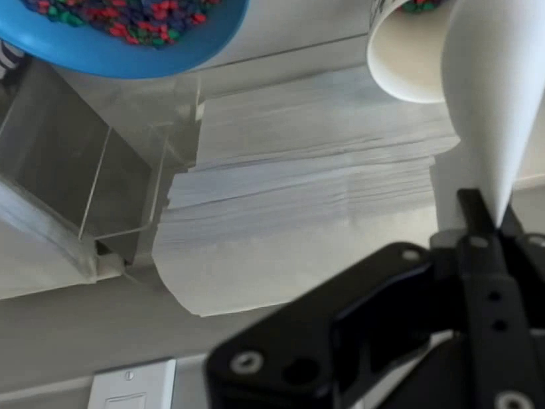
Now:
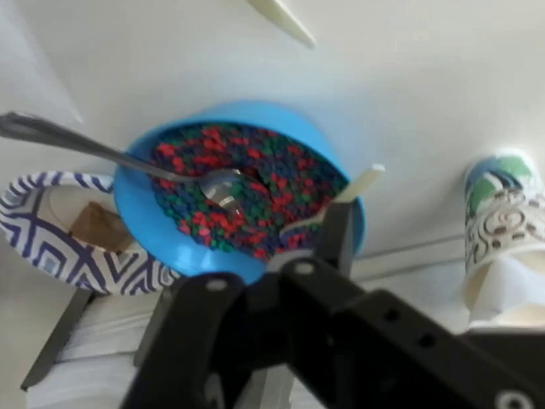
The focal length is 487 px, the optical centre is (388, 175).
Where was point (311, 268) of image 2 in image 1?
on the gripper
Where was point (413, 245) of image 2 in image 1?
[311, 46]
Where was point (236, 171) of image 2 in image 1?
out of view
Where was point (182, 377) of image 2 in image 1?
on the gripper
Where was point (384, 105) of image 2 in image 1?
out of view
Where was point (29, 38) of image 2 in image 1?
out of view
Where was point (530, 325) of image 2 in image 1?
[436, 103]
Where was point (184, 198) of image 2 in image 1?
out of view
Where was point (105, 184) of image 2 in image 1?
out of view
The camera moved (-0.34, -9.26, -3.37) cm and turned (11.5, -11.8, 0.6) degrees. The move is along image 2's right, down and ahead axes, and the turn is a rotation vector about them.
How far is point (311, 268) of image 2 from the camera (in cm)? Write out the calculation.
Same point in image 1: it moves with the camera, so can't triangulate
Estimated depth ≈ 11.5 cm
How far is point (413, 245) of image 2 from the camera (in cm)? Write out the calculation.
Same point in image 1: (311, 46)
Lens distortion: small
Without the rotation = (311, 46) rotated by (-11.5, 11.8, -0.6) degrees = (412, 148)
Disparity in y = 148 − 245 = -97 px
Pixels from centre = 148 − 175 = -27 px
Depth = (focal length × move down − pixels from centre × move ahead) / disparity = (487 × (-9.26) − (-27) × (-3.37)) / (-97) = (-4509.62 − 90.99) / (-97) = -4600.61 / (-97) = 47.4 cm
